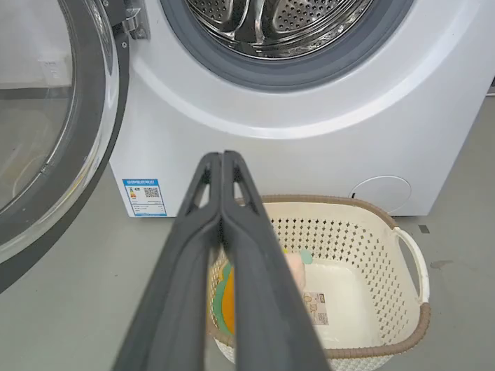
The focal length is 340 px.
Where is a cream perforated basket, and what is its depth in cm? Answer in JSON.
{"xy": [341, 228], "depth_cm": 58.8}
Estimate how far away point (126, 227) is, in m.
0.736
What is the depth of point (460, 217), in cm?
70.6
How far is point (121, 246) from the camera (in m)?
0.702
